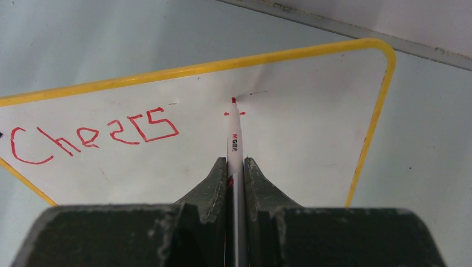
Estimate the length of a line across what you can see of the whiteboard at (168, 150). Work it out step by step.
Actual span ~ 34.8 cm
Opposite edges: (14, 174), (377, 118)
Apparent span = sqrt((377 - 14)**2 + (174 - 118)**2) = 367 px
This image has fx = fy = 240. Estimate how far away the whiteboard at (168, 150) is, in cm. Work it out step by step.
Depth = focal length * actual span / apparent span = 240 * 34.8 / 367 = 22.8 cm
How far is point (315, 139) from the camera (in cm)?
22.6
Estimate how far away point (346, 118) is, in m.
0.210
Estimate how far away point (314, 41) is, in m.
0.415
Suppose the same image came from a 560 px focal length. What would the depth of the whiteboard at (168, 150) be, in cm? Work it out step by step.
Depth = focal length * actual span / apparent span = 560 * 34.8 / 367 = 53.1 cm
